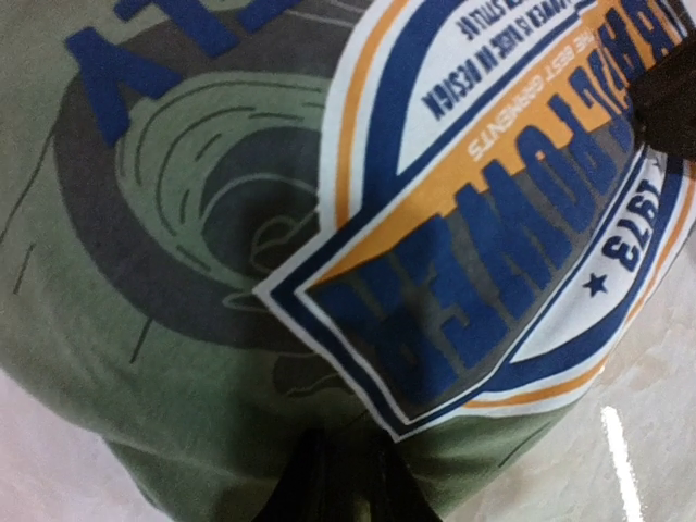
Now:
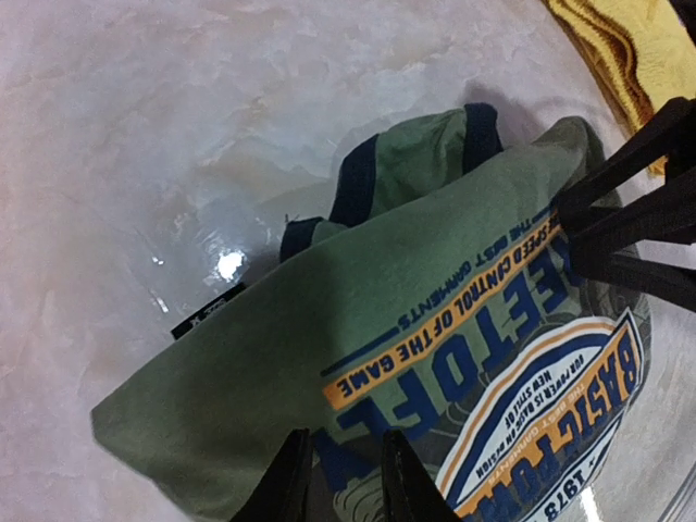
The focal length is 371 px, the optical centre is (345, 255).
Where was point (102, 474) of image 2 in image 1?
out of view
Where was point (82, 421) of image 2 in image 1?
out of view
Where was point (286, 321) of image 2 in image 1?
out of view
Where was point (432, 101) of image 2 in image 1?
out of view
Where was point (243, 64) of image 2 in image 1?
out of view
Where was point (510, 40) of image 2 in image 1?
out of view
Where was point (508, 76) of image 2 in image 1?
out of view
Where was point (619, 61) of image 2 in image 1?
out of view
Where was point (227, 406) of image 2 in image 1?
out of view
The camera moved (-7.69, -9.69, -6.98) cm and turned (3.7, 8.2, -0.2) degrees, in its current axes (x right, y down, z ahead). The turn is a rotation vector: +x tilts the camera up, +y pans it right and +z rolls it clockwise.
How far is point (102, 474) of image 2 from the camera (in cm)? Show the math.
In image 1: out of view, so can't triangulate
Depth by eye ≈ 13.1 cm
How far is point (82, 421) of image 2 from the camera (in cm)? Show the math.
In image 1: out of view, so can't triangulate
Depth by eye ≈ 13.2 cm
